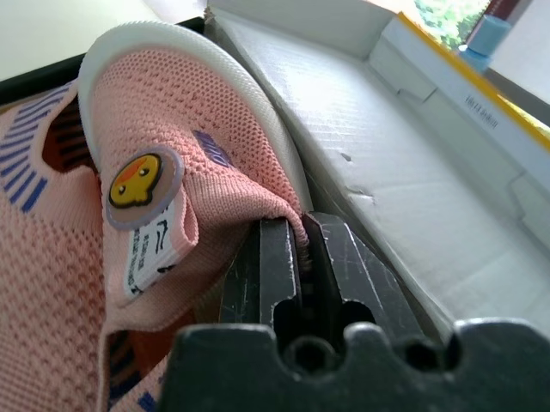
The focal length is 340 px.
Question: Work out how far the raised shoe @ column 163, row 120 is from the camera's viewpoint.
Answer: 100 mm.

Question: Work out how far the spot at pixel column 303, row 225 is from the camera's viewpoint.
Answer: 91 mm.

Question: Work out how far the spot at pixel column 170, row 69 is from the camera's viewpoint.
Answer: 111 mm.

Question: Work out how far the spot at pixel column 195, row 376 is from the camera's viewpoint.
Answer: 51 mm.

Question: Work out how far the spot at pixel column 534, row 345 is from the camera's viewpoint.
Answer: 53 mm.

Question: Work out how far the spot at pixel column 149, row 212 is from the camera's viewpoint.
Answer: 75 mm.

